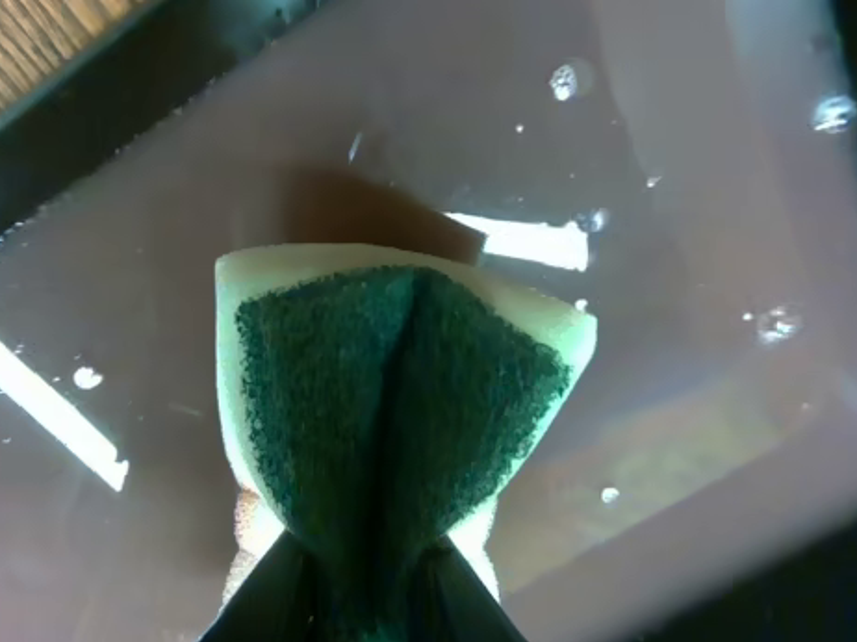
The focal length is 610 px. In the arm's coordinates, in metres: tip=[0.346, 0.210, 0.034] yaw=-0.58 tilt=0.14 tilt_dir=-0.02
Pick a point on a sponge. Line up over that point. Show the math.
Sponge: at (390, 401)
Where the gripper would land: (356, 549)
Gap right in the image ~ 0.004 m
Gap up in the image ~ 0.027 m
Image right, in the arm's axes = (cos(yaw), sin(yaw)) = (cos(-0.58), sin(-0.58)) = (0.836, -0.548)
Image up, in the arm's axes = (-sin(yaw), cos(yaw)) = (0.548, 0.836)
Move = gap right * image right + gap up * image up = 0.004 * (0.836, -0.548) + 0.027 * (0.548, 0.836) = (0.018, 0.020) m
New position = tip + move = (0.346, 0.210) + (0.018, 0.020) = (0.364, 0.230) m
Length of the move = sqrt(0.018**2 + 0.020**2) = 0.027 m
Lined up before the move (within 0.02 m)? 0.027 >= 0.02, so no
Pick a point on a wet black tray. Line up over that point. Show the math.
Wet black tray: at (696, 242)
Where the gripper would land: (356, 549)
Gap right in the image ~ 0.071 m
Gap up in the image ~ 0.041 m
Image right, in the arm's axes = (cos(yaw), sin(yaw)) = (cos(-0.58), sin(-0.58)) = (0.836, -0.548)
Image up, in the arm's axes = (-sin(yaw), cos(yaw)) = (0.548, 0.836)
Move = gap right * image right + gap up * image up = 0.071 * (0.836, -0.548) + 0.041 * (0.548, 0.836) = (0.082, -0.005) m
New position = tip + move = (0.346, 0.210) + (0.082, -0.005) = (0.428, 0.205) m
Length of the move = sqrt(0.082**2 + (-0.005)**2) = 0.082 m
Lined up before the move (within 0.02 m)? 0.082 >= 0.02, so no
